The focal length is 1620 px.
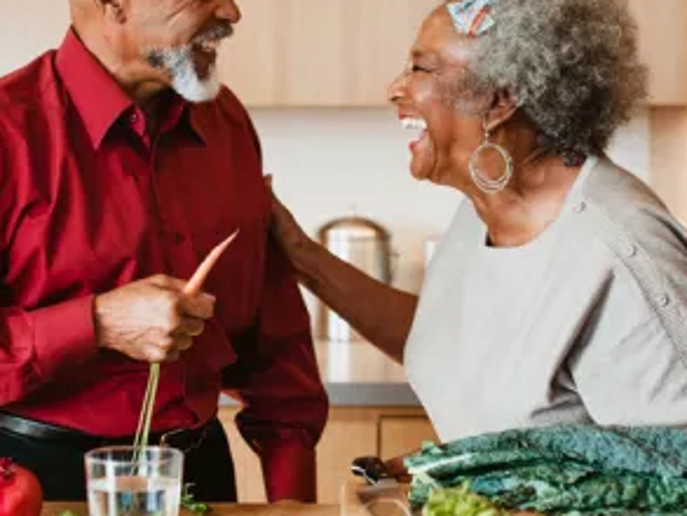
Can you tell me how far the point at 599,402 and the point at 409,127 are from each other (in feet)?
1.73

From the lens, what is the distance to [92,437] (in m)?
2.22

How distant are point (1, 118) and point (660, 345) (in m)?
0.94

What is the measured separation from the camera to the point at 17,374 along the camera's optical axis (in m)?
2.09

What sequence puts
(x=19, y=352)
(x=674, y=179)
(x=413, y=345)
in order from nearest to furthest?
(x=19, y=352)
(x=413, y=345)
(x=674, y=179)

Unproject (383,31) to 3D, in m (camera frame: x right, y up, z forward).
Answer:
(0.09, 0.50, 3.58)

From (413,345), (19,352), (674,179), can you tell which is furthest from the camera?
(674,179)

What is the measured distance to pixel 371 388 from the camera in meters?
3.29

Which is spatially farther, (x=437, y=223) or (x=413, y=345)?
(x=437, y=223)

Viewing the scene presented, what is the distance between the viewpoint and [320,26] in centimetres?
358

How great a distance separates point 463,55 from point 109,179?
54 centimetres

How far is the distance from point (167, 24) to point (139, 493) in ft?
2.99

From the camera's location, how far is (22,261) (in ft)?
7.29

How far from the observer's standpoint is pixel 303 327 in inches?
105

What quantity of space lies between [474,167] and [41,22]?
4.90 feet

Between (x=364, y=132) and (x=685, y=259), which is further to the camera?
(x=364, y=132)

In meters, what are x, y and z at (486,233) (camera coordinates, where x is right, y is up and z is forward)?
(0.22, 0.04, 2.47)

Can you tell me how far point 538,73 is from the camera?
7.59 feet

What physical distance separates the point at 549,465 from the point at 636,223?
56 cm

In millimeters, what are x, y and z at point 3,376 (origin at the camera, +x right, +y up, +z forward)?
(-440, -153, 2092)

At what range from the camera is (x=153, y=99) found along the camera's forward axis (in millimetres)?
2396

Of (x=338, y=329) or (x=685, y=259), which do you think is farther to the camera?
(x=338, y=329)

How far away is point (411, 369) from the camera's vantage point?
2.50 meters
